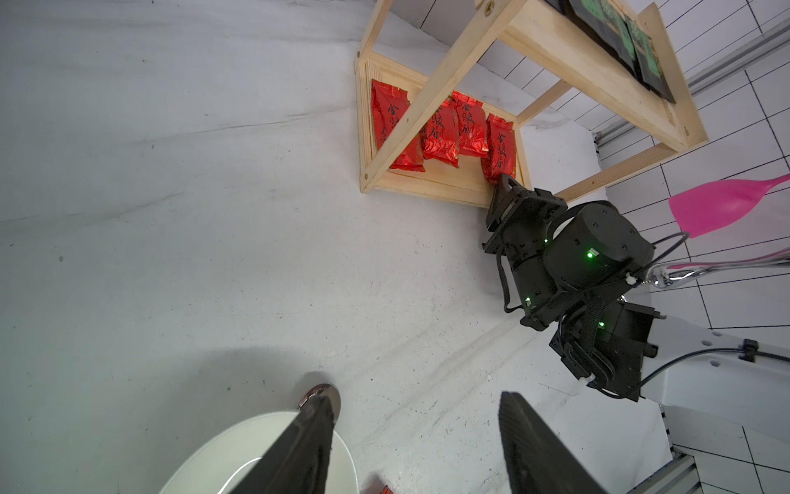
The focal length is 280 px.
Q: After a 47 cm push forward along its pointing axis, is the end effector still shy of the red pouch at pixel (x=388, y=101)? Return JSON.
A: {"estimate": false}
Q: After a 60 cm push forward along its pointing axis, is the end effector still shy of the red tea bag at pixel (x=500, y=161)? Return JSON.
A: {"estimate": false}
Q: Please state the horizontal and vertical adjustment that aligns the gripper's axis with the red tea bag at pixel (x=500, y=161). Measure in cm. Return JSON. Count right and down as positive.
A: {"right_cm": 13.4, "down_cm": -1.1}
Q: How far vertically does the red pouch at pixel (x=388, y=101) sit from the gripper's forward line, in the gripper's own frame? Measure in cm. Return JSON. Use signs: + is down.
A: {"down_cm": -8.4}
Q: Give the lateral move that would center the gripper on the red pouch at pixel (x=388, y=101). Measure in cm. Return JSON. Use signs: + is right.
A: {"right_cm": -2.2}
